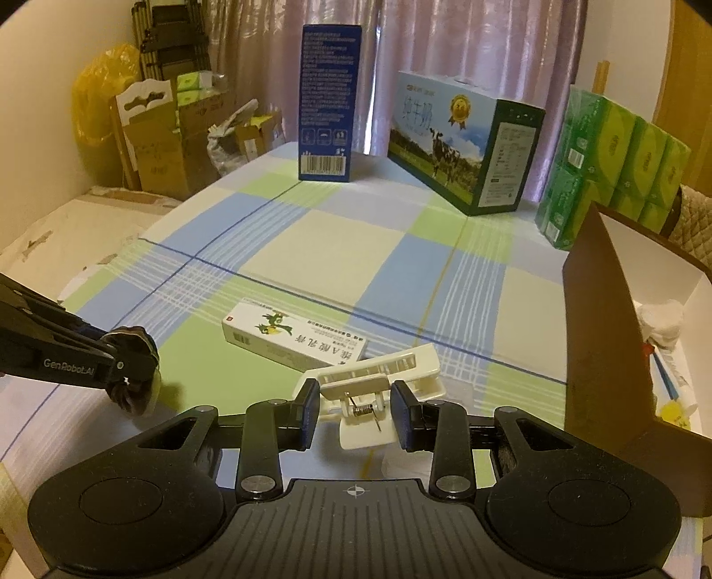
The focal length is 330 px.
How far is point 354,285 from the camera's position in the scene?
36.7 centimetres

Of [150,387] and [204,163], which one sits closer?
[150,387]

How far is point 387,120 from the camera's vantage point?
133.0 centimetres

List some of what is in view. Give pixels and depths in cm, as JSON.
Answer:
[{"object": "white hair clip", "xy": [376, 379], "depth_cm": 15.0}, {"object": "brown box", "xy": [596, 339], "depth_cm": 24.5}, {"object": "medicine carton", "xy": [294, 336], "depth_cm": 27.7}]

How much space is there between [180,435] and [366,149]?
1.58 meters

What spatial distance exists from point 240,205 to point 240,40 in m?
1.54

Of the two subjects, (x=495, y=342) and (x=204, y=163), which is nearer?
(x=495, y=342)

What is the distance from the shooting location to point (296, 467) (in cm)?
21.9

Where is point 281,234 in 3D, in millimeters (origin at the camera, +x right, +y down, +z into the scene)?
(-99, -98, 431)

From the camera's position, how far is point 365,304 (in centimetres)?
34.8

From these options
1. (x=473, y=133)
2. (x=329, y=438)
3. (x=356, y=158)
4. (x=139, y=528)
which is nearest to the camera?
(x=139, y=528)

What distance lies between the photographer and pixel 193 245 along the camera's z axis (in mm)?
404

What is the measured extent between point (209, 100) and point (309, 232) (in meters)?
1.02

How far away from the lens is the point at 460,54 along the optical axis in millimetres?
1054

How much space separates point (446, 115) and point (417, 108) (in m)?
0.08

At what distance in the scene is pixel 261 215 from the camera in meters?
0.46

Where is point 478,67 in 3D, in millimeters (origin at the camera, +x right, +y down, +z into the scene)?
(515, -1014, 1061)

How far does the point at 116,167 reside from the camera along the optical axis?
3.565 ft
